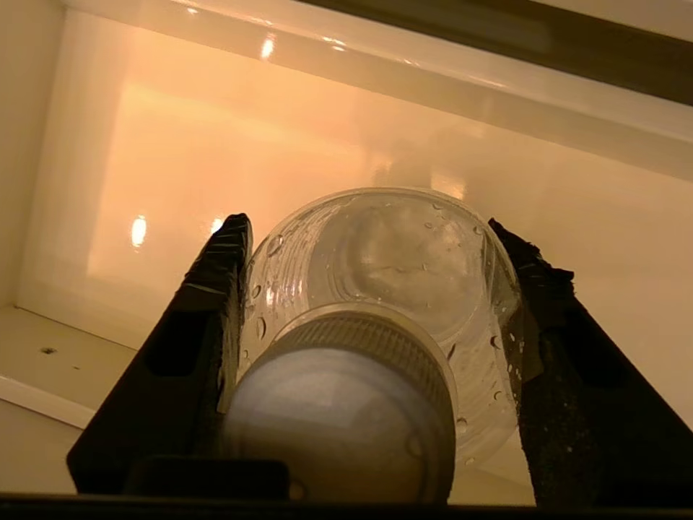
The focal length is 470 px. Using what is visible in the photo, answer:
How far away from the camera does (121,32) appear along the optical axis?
232mm

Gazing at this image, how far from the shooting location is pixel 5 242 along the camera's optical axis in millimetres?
252

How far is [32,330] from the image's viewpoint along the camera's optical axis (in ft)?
0.821

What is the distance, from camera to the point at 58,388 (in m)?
0.213

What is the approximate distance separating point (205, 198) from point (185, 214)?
0.048 ft

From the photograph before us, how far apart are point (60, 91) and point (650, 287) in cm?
31.7

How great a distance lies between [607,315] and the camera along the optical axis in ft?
0.768

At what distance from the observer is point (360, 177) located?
235mm

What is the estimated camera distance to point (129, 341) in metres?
0.266

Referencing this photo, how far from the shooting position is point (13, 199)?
0.810 feet

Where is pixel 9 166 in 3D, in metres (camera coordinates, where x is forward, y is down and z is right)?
(0.238, -0.050, -0.179)

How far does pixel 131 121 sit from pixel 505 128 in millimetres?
189

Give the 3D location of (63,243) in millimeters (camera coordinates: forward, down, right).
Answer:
(260, -10, -163)

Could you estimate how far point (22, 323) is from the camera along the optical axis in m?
0.253

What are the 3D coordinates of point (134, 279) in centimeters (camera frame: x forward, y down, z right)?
(25.9, 1.1, -12.1)

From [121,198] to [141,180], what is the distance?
16 millimetres

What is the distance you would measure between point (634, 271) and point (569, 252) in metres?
0.032

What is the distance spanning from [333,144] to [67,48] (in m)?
0.149
